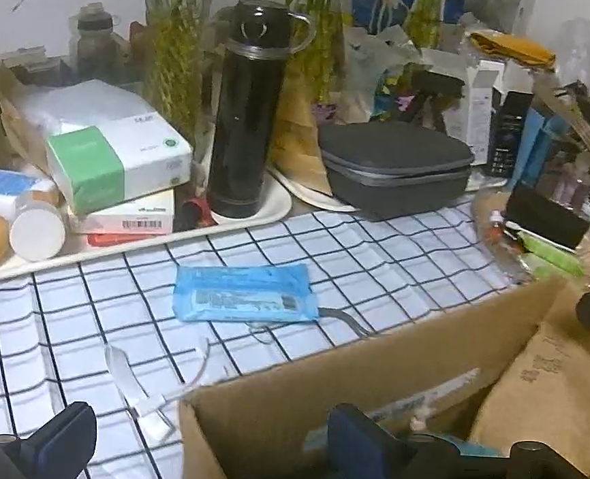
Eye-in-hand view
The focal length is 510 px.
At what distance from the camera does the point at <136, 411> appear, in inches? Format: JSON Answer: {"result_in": 13}
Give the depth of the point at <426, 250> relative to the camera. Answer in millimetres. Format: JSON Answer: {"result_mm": 599}
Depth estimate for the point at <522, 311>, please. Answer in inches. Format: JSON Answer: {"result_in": 11}
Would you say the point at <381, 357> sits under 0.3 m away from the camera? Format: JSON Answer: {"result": true}
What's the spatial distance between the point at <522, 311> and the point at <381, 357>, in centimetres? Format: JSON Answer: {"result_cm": 12}
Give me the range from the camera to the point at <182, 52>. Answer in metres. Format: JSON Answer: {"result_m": 0.57}
